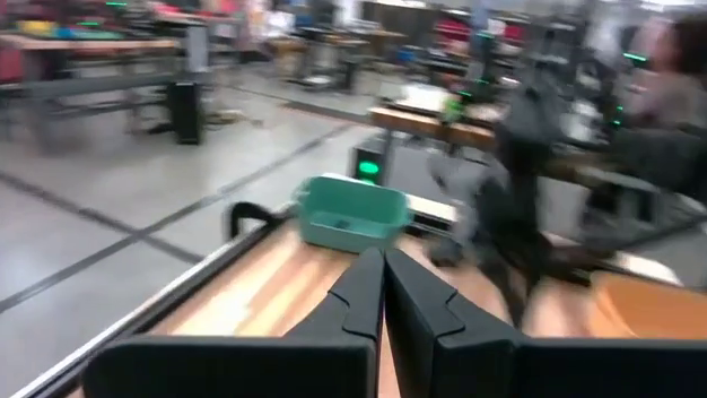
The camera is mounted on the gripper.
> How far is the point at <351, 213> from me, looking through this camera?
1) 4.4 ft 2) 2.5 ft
2
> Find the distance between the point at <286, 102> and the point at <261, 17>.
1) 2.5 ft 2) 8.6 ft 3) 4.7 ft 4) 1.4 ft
3
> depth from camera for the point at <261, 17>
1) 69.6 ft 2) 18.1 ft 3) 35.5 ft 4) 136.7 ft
2
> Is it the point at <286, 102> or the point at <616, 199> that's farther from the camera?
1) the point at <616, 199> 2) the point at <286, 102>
2
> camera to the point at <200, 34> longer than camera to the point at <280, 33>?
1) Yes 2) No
2
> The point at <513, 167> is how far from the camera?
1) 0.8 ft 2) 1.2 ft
2
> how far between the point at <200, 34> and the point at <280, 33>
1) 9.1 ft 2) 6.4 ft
2
